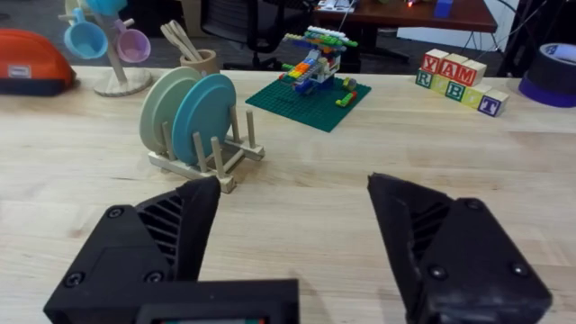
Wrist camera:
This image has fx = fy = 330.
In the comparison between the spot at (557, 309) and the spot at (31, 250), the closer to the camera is the spot at (557, 309).
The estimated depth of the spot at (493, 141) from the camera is 47 centimetres.
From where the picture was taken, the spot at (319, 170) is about 43 centimetres away.
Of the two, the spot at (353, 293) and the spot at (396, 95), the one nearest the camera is the spot at (353, 293).
